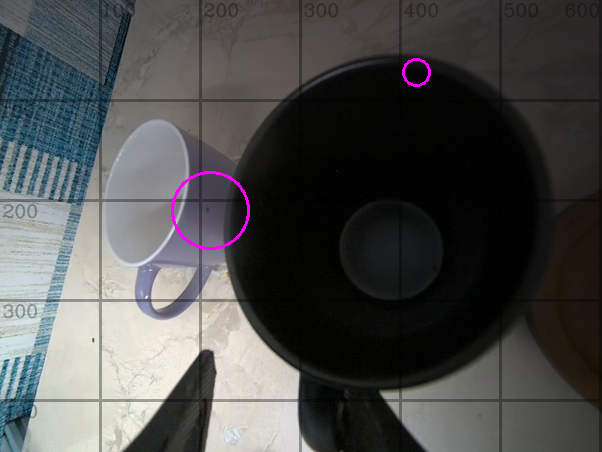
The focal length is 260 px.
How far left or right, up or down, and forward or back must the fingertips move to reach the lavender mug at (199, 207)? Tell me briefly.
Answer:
Move 0.041 m to the left, 0.029 m up and 0.072 m forward.
